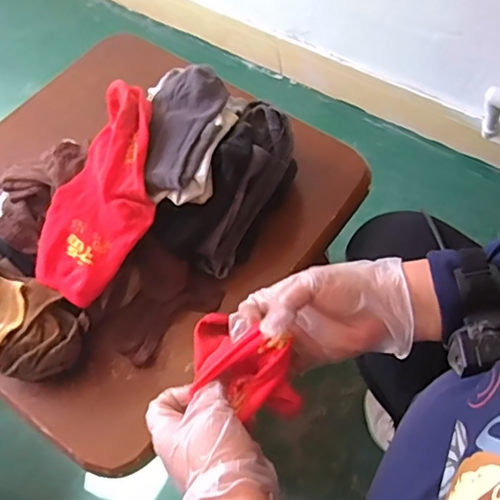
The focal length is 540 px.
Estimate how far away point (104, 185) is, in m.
0.531
